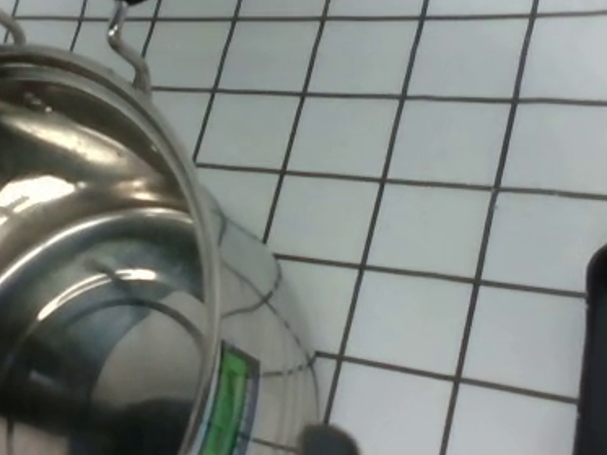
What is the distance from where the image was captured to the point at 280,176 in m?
0.458

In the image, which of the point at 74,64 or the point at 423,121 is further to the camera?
the point at 423,121

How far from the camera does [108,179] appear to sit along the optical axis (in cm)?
43.3

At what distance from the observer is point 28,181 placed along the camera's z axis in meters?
0.421

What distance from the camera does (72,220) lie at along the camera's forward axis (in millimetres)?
457

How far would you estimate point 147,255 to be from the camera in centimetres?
45.6

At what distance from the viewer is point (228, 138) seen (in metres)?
0.474

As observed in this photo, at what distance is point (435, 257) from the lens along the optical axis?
41.6 centimetres

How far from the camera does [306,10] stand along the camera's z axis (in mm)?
484

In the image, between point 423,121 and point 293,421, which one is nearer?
point 293,421

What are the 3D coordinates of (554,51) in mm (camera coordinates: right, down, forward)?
(105, -75, 431)

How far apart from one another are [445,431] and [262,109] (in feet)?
0.579

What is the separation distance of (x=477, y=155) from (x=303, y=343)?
11.1 cm

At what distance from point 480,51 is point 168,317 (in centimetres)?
18.2

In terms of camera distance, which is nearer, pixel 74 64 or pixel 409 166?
pixel 74 64

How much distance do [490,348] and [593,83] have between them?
119mm

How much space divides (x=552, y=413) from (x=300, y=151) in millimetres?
162

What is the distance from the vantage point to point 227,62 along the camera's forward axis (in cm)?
48.9

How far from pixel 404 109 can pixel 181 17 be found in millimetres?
136

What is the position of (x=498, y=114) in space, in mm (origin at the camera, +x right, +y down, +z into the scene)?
(83, -48, 430)

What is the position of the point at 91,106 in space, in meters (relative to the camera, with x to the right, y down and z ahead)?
(-0.079, -0.045, 0.363)
